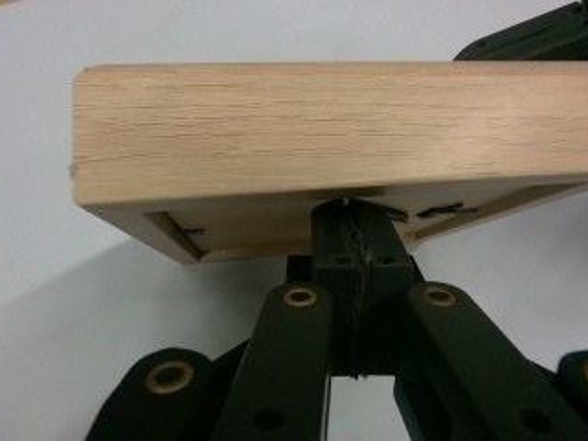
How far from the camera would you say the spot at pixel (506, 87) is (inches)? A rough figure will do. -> 3 inches.
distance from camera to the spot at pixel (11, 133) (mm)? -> Looks like 223 millimetres.
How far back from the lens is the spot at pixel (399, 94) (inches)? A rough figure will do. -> That's 3 inches.
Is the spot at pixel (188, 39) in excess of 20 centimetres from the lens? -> yes
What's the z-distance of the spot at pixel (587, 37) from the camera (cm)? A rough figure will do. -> I'd say 12 centimetres.
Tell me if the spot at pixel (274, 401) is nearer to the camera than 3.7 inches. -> yes
